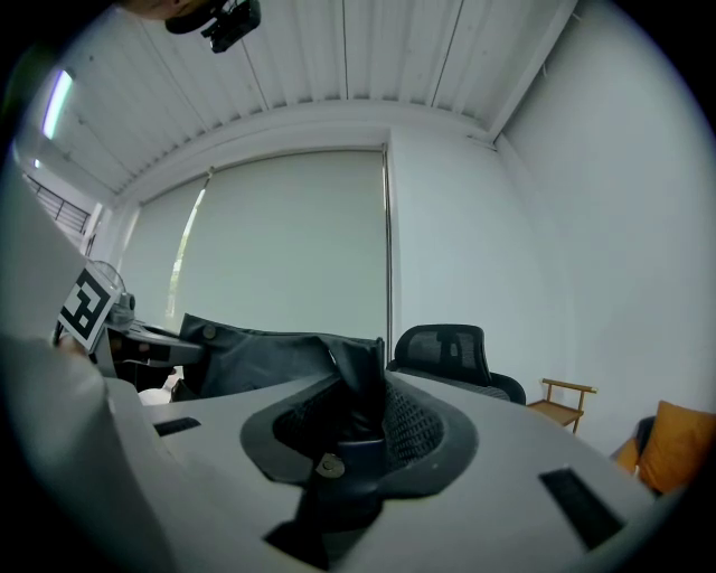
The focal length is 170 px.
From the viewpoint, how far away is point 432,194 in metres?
0.917

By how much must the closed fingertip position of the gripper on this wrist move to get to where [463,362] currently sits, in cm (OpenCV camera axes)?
(33.5, 18.4, 36.1)

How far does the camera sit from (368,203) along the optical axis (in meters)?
1.148

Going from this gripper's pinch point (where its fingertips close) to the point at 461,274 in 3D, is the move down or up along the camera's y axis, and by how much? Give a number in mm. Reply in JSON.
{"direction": "up", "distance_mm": 121}

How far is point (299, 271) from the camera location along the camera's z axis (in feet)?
3.377

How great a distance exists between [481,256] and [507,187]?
0.831m

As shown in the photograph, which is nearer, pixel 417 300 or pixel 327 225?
pixel 417 300

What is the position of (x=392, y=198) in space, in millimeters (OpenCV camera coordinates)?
(211, -601, 1057)

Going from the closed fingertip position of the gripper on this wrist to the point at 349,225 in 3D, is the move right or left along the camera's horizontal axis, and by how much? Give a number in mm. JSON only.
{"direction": "left", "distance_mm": 68}

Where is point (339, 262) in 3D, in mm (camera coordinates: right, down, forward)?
(-133, -158, 1047)

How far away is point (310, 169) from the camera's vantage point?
1212 millimetres

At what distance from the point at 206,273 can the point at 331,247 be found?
0.988 meters

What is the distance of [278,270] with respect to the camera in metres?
1.028

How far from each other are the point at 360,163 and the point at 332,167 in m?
0.234

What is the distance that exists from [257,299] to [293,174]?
3.433 ft

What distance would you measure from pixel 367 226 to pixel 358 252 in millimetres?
201

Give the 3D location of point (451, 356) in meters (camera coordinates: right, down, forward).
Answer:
(0.312, 0.237, 0.520)

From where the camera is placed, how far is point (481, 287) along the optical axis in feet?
2.618

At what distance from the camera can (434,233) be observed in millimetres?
853

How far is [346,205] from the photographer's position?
1138 mm

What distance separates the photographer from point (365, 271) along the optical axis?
1.038 m

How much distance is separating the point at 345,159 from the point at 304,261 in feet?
3.182

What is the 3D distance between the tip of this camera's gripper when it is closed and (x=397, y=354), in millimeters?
597

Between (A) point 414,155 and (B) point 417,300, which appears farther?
(A) point 414,155

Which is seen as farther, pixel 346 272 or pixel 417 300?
pixel 346 272
